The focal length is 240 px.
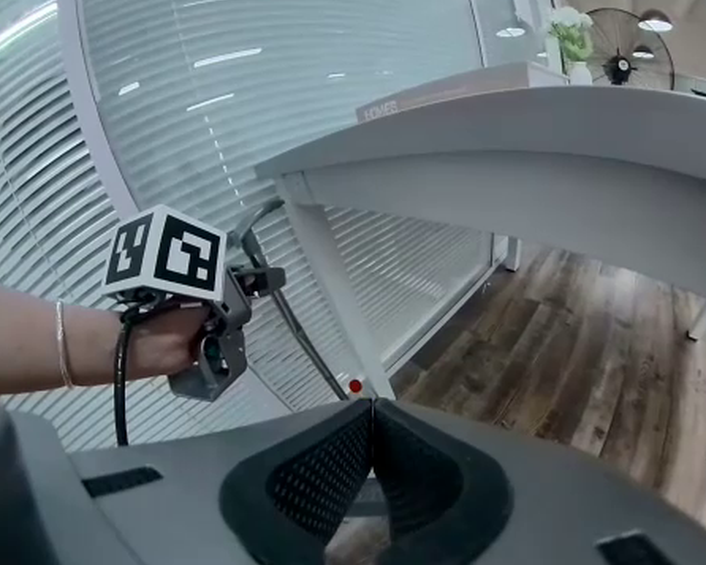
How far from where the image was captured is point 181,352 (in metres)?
0.198

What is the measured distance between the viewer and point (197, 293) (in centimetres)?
18.0

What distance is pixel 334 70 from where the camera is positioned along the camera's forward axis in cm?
39.1

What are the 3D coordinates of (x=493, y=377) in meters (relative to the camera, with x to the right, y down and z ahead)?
(0.445, 0.307, 0.657)

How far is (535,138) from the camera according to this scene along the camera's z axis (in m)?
0.065

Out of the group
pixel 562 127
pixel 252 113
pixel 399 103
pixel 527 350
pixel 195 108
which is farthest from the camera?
pixel 527 350

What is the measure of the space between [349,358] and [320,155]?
1.817 ft

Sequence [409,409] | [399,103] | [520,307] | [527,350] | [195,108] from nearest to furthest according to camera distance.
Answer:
[409,409], [399,103], [195,108], [527,350], [520,307]

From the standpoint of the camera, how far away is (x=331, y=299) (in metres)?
0.470

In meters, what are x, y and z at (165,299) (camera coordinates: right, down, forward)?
(-0.157, 0.014, 0.175)

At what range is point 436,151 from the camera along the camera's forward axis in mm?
106

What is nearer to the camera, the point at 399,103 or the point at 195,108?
the point at 399,103

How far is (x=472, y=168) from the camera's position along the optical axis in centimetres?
10.0

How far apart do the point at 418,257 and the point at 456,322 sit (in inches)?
14.20

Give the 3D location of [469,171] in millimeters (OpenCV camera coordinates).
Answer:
(56, -55, 103)

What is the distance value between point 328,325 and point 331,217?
257 mm

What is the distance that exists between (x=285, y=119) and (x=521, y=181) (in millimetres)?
443

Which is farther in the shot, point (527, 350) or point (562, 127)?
point (527, 350)

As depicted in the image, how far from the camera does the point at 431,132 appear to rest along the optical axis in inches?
3.98

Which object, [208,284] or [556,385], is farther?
[556,385]

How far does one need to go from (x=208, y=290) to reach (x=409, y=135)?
188 millimetres

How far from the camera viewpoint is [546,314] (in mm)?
758

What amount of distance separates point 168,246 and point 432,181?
19.3cm
